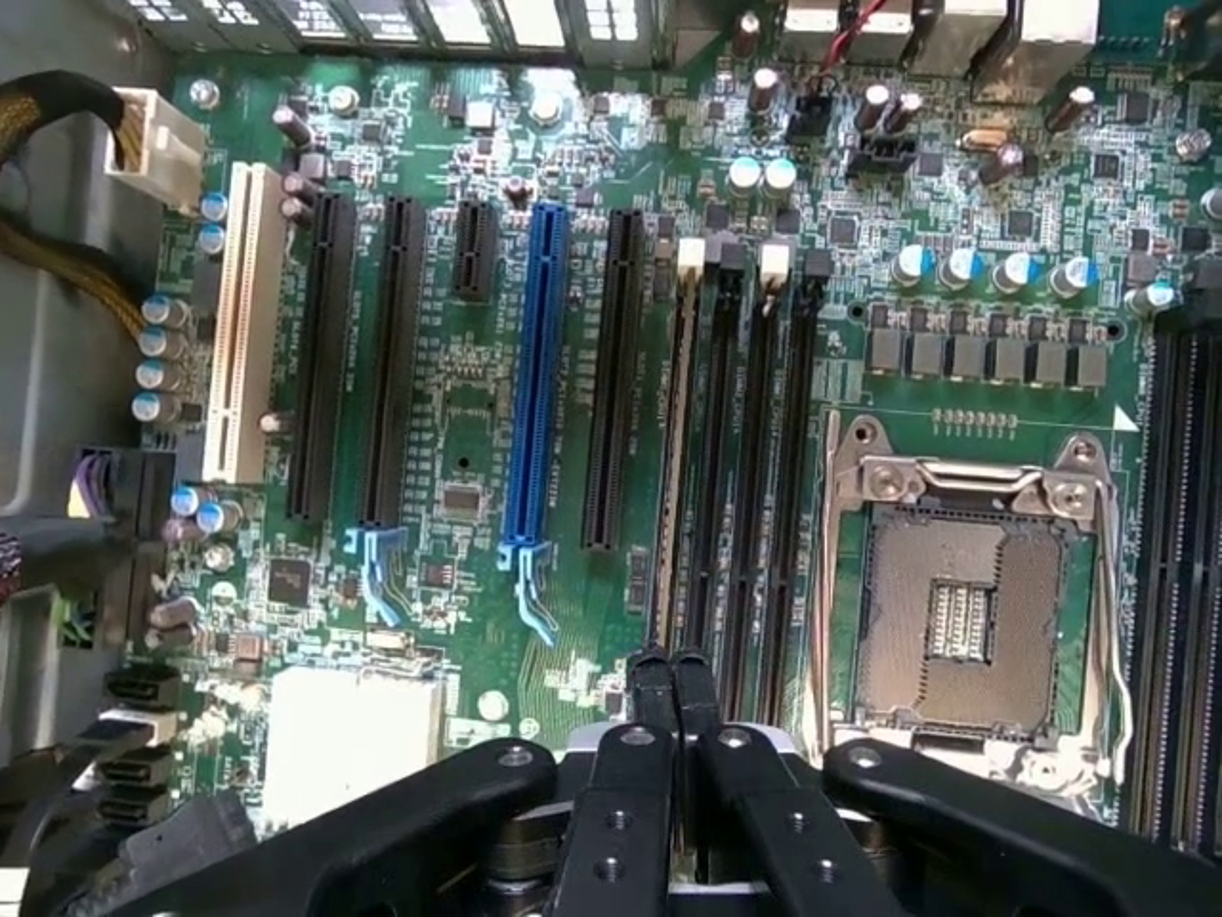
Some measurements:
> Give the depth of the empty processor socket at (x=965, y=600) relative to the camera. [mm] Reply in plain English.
In camera coordinates, the empty processor socket at (x=965, y=600) has a depth of 195 mm.
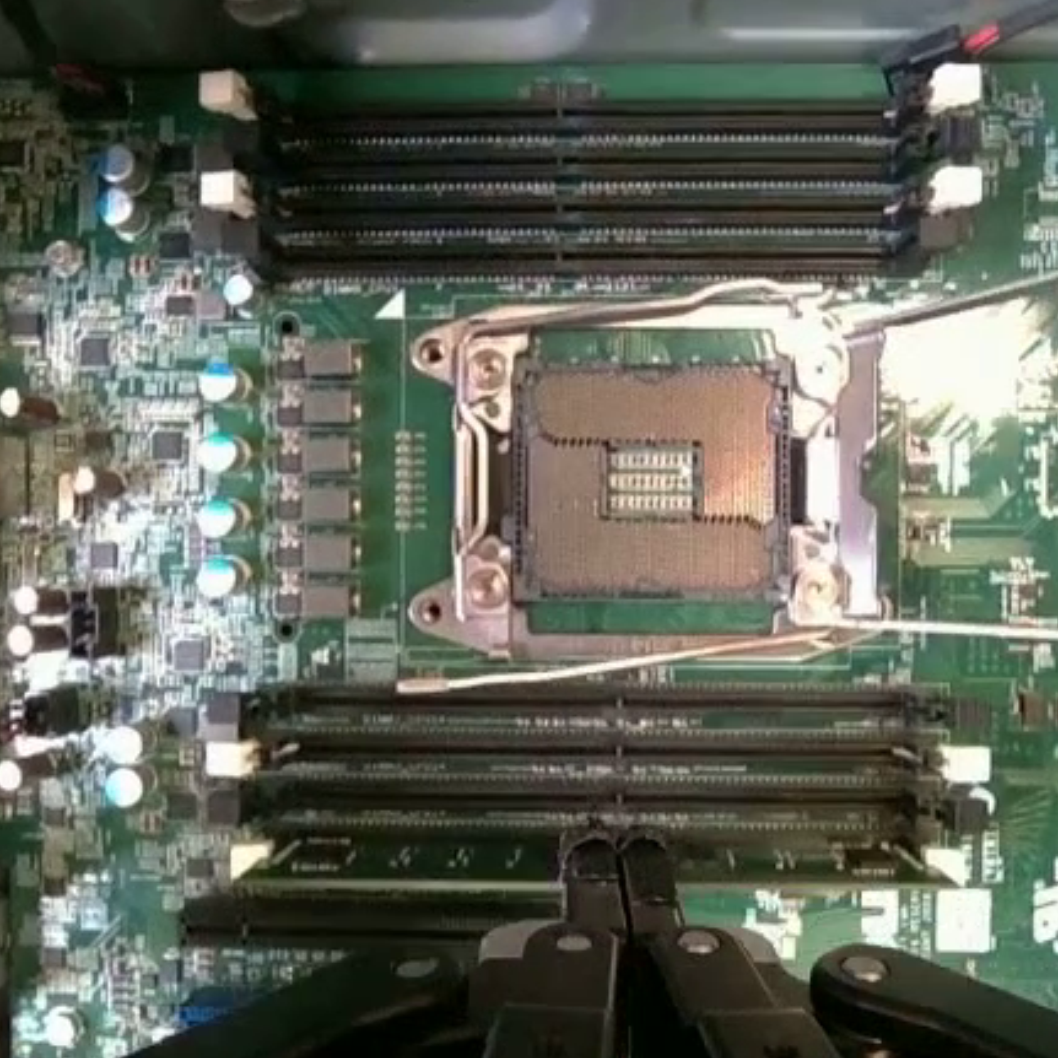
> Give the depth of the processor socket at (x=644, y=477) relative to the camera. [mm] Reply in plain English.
In camera coordinates, the processor socket at (x=644, y=477) has a depth of 208 mm.
